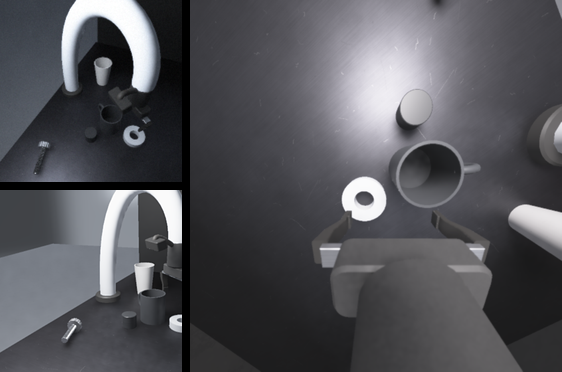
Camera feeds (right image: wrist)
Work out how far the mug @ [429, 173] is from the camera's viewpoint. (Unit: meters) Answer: 0.217
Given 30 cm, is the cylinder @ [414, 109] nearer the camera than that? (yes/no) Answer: Yes.
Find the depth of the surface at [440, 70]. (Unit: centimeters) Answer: 18.9
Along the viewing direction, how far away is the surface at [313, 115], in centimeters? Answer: 20.1
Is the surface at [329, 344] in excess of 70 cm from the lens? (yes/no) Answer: No.
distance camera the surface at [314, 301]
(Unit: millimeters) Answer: 280
